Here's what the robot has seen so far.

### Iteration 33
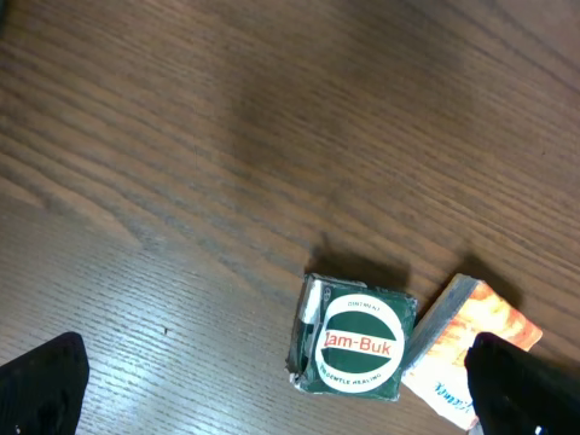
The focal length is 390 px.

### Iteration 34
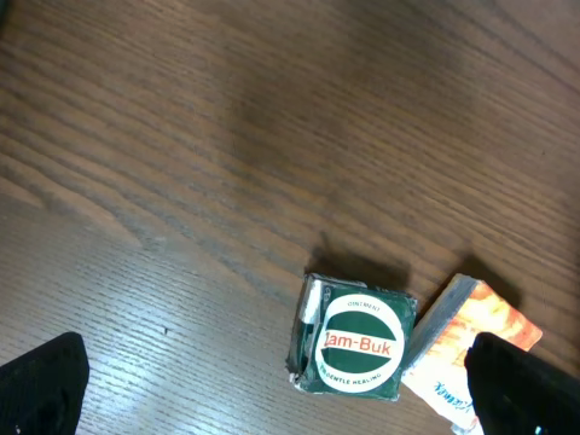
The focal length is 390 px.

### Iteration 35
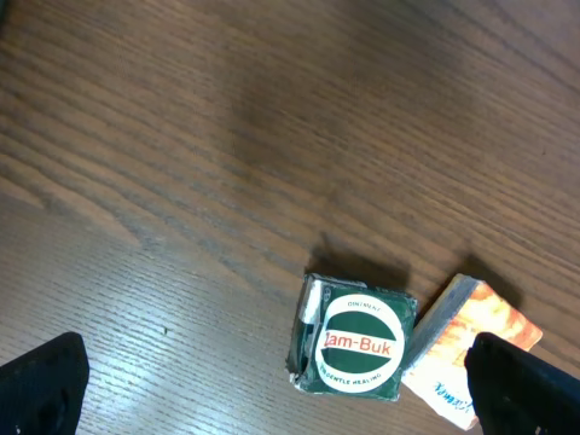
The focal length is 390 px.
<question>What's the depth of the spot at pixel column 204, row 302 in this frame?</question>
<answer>23.5 cm.</answer>
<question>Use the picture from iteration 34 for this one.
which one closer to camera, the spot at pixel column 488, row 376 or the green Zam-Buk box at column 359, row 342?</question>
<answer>The spot at pixel column 488, row 376.</answer>
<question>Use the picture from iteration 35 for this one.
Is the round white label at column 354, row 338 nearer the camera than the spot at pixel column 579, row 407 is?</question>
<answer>No.</answer>
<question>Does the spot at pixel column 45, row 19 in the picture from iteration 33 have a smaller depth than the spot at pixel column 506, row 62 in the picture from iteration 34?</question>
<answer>Yes.</answer>
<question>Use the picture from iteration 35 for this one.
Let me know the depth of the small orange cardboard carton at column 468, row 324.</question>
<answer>22.5 cm.</answer>
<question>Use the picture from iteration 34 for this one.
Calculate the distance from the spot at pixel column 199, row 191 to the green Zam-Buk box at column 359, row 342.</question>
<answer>12.5 cm.</answer>
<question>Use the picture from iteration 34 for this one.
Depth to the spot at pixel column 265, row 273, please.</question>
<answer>23.8 cm.</answer>
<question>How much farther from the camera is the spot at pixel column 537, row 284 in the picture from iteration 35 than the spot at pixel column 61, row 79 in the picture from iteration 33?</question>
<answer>4.3 cm.</answer>
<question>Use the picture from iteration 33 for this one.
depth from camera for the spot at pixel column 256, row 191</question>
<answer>23.5 cm.</answer>
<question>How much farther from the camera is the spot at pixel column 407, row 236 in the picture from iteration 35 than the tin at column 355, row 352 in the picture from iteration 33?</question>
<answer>3.3 cm.</answer>
